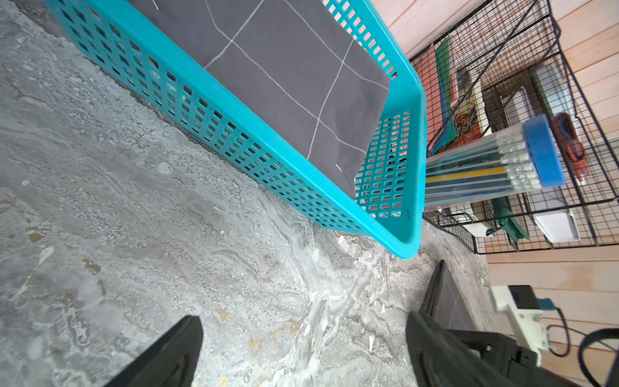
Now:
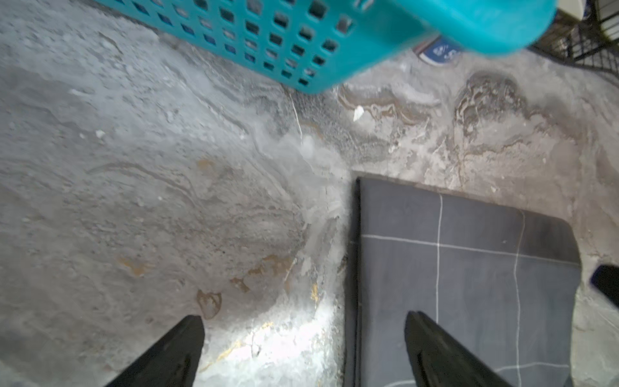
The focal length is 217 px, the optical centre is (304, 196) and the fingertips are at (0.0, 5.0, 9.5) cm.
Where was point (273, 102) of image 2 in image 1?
[303, 227]
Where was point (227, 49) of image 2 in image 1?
[287, 199]
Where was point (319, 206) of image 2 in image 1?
[318, 291]
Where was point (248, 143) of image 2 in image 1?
[289, 248]
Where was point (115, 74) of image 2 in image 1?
[235, 201]
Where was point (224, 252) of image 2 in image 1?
[267, 313]
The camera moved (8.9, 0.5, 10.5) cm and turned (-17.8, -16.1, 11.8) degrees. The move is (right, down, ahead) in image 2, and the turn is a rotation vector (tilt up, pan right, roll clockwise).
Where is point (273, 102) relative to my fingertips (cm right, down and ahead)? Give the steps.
In image 1: (303, 227)
Lens distortion: small
Corrected for the turn = (303, 227) rotated by (17.8, 16.1, -11.8) degrees = (365, 152)
Shift in x = 365 - 273 = 92 px
Pixels from centre = 365 - 304 = 61 px
Depth = (focal length × move right - pixels from centre × move ahead) / shift = (217 × 8.9 - 61 × 10.5) / 92 = (1931.3 - 640.5) / 92 = 1290.8 / 92 = 14.0 cm
Right of the camera ≈ -2.0 cm
Down from the camera ≈ -5.7 cm
From the fingertips = (right, down, depth) - fingertips = (-2.0, -5.7, 14.0) - (0.0, 5.0, 9.5) = (-2.0, -10.7, 4.5) cm
Between the fingers? no
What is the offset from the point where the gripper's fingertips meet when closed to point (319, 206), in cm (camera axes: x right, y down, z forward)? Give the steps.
In image 1: (318, 291)
Lens distortion: small
Corrected for the turn = (318, 291) rotated by (17.8, 16.1, -11.8) degrees = (391, 211)
Shift in x = 391 - 319 = 72 px
Pixels from centre = 391 - 304 = 87 px
Depth = (focal length × move right - pixels from centre × move ahead) / shift = (217 × 8.9 - 87 × 10.5) / 72 = (1931.3 - 913.5) / 72 = 1017.8 / 72 = 14.1 cm
Right of the camera = (x - centre x) × depth / focal length = (319 - 304) × 14.1 / 217 = 1.0 cm
Down from the camera = (y - centre y) × depth / focal length = (206 - 196) × 14.1 / 217 = 0.6 cm
From the fingertips = (right, down, depth) - fingertips = (1.0, 0.6, 14.1) - (0.0, 5.0, 9.5) = (1.0, -4.4, 4.6) cm
Between the fingers? no
